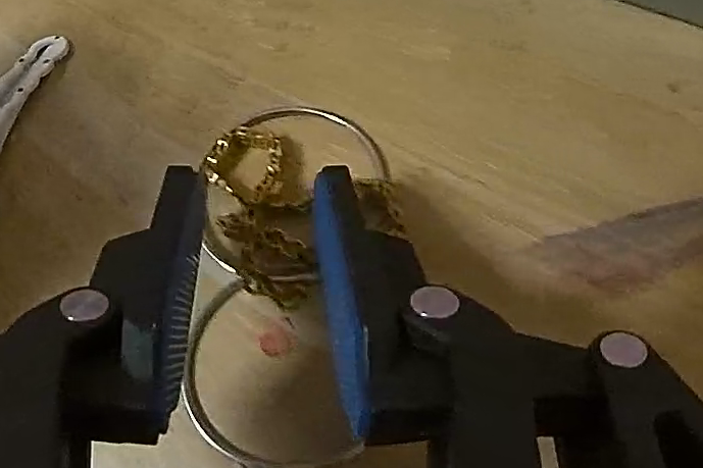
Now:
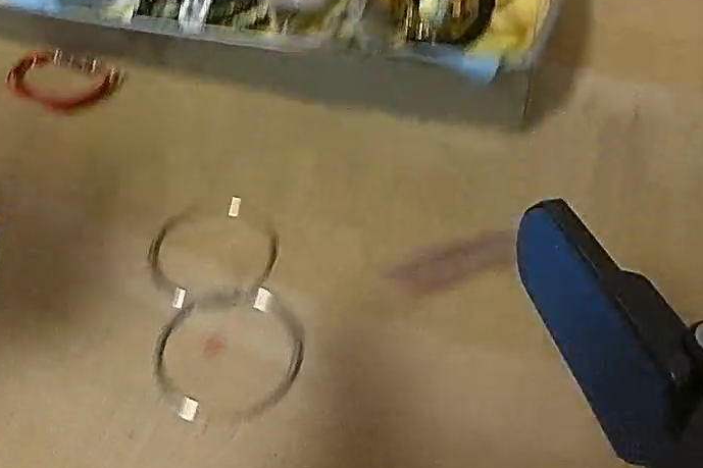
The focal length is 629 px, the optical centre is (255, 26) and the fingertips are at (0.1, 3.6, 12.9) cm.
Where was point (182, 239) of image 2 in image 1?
[246, 151]
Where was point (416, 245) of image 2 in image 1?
[588, 204]
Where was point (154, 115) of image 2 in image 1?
out of view
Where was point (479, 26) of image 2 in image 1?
out of view
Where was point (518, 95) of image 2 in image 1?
out of view
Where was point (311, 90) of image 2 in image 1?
out of view
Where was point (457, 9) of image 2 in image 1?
out of view
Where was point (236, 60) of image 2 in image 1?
out of view
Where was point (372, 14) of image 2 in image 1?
out of view
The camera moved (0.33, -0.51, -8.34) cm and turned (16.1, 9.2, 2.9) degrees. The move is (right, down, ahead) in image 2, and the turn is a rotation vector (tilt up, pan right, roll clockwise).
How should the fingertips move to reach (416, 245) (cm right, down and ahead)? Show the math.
In image 1: (588, 204)
Lens distortion: noticeable, but triangulation still works here
With the camera's turn undone = (588, 204) rotated by (-16.1, -9.2, -2.9) degrees = (512, 379)
Disparity in y = 379 − 245 = 134 px
Pixels from centre = 379 − 26 = 353 px
Depth = (focal length × move down − pixels from centre × move ahead) / disparity = (629 × (-0.51) − 353 × (-8.34)) / 134 = (-320.79 − (-2944.02)) / 134 = 2623.23 / 134 = 19.6 cm
Right of the camera ≈ 5.4 cm
Down from the camera ≈ 7.3 cm
From the fingertips = (right, down, depth) − fingertips = (5.4, 7.3, 19.6) − (0.1, 3.6, 12.9) = (5.3, 3.7, 6.7) cm
Would the fingertips close on that exact spot? no
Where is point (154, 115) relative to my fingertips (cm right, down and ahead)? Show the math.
In image 1: out of view, so can't triangulate
Depth by eye ≈ 27.7 cm
Right of the camera = (x − centre x) × depth / focal length = (154 − 255) × 27.7 / 629 = -4.4 cm
Down from the camera = (y − centre y) × depth / focal length = (115 − 26) × 27.7 / 629 = 3.9 cm
From the fingertips = (right, down, depth) − fingertips = (-4.4, 3.9, 27.7) − (0.1, 3.6, 12.9) = (-4.5, 0.3, 14.8) cm
Would the fingertips close on that exact spot? no
